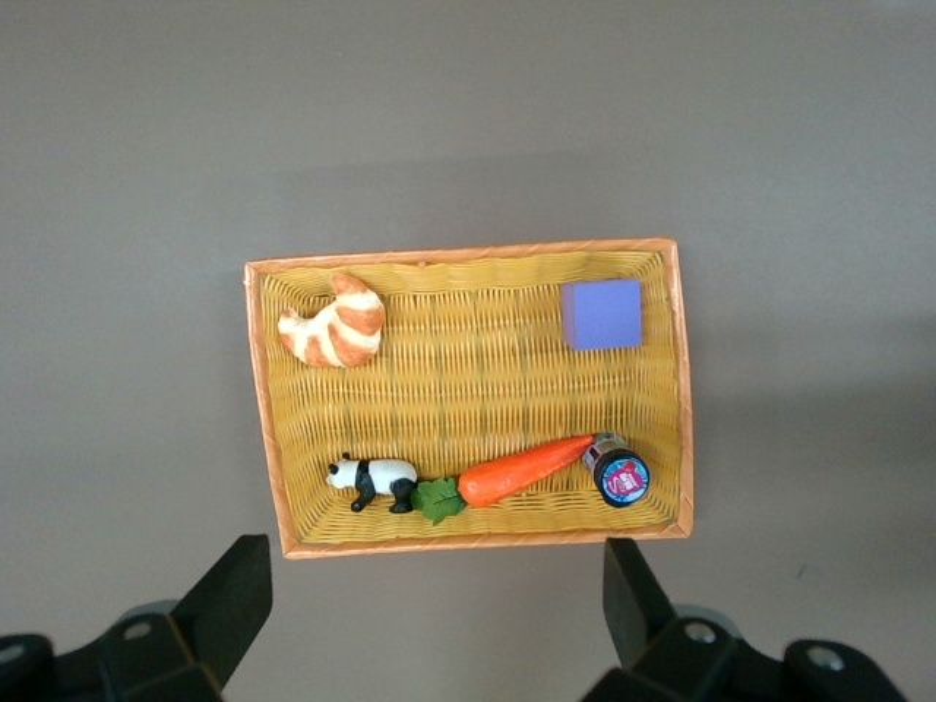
* **alignment offset from the gripper axis to the purple cube seen at 601,313:** Right: 12.7 cm, up: 7.1 cm.
* **hand lateral shift for the toy carrot seen at 518,468:** Right: 5.5 cm.
* **lateral and vertical gripper move to the light orange-yellow basket seen at 667,263:** Right: 18.8 cm, up: 11.6 cm.
* **left or right from the fingertips to the small dark jar seen at 619,471:** Right.
* **TCP lateral offset to the croissant seen at 337,322:** Left: 11.7 cm.
* **forward reach from the gripper tips to the small dark jar seen at 619,471:** 33.9 cm.
